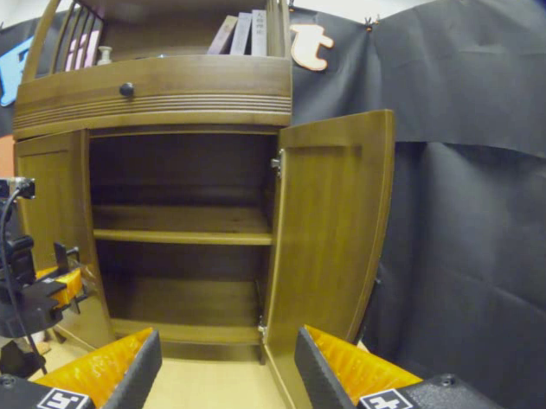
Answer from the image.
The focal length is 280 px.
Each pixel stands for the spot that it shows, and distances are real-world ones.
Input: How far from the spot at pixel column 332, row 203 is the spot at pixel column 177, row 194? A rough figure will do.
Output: 66 cm
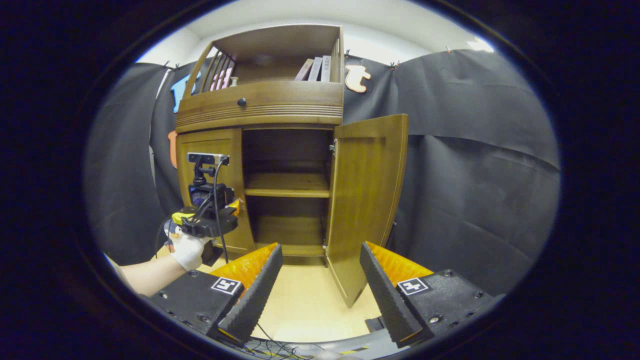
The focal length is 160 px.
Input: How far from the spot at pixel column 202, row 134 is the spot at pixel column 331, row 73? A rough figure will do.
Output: 59 cm
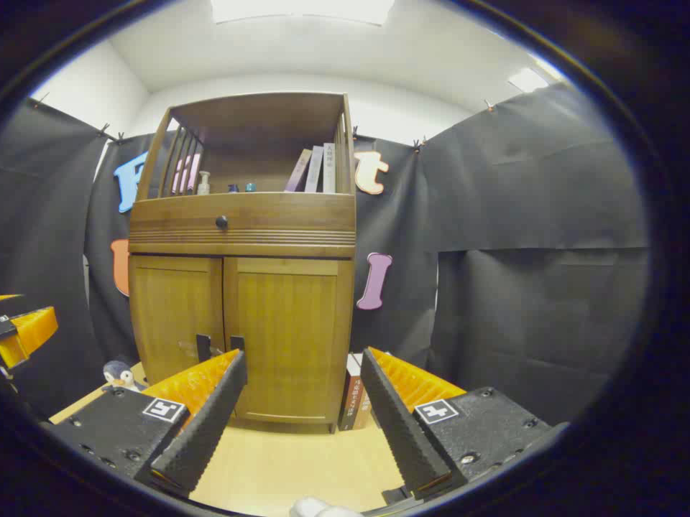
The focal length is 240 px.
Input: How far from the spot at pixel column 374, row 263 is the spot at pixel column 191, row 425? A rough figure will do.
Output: 107 cm
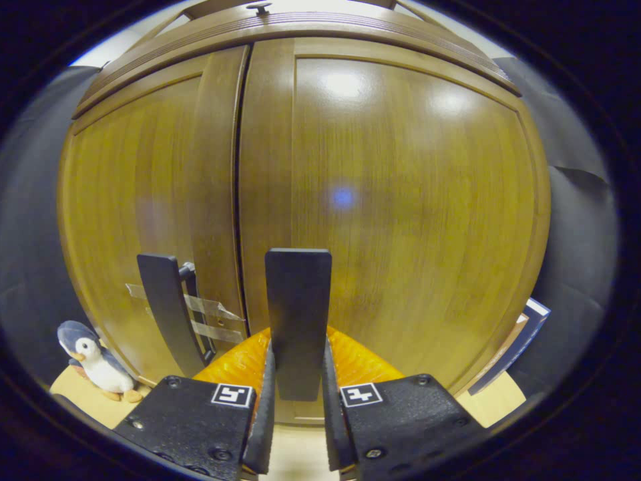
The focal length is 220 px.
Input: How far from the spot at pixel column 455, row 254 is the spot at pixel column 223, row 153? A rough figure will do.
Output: 17 cm
